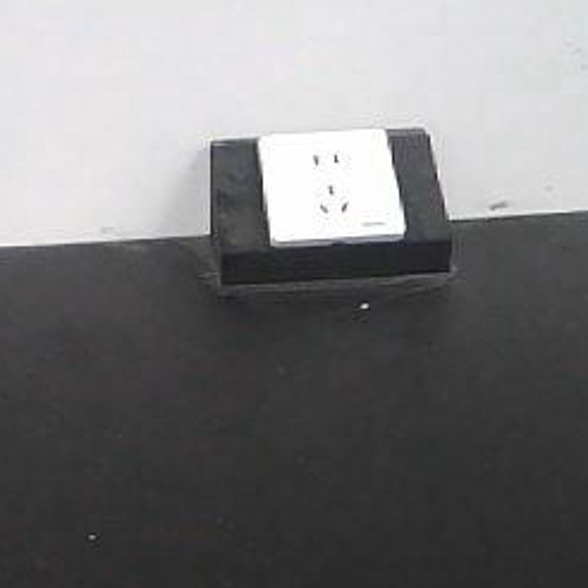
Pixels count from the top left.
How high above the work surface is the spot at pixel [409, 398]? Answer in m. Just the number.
0.000
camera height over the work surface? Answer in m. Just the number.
0.305
